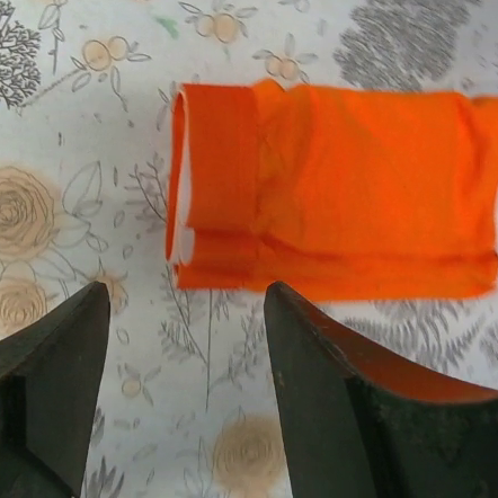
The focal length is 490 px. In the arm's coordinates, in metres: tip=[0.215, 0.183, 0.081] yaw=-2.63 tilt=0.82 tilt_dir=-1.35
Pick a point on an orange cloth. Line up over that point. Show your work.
Orange cloth: at (361, 194)
Going straight down, the gripper lands at: (137, 256)
Offset right in the image ~ 0.109 m
Offset up in the image ~ 0.027 m
Image right, in the arm's axes = (cos(yaw), sin(yaw)) = (cos(-2.63), sin(-2.63)) = (-0.872, -0.490)
Image up, in the arm's axes = (-sin(yaw), cos(yaw)) = (0.490, -0.872)
Move = offset right * image right + offset up * image up = 0.109 * (-0.872, -0.490) + 0.027 * (0.490, -0.872) = (-0.082, -0.077) m
Goal = tip + move = (0.215, 0.183) + (-0.082, -0.077) = (0.133, 0.106) m
Length of the move = sqrt((-0.082)**2 + (-0.077)**2) = 0.112 m
Lined up already (within 0.02 m)? 0.112 >= 0.02, so no
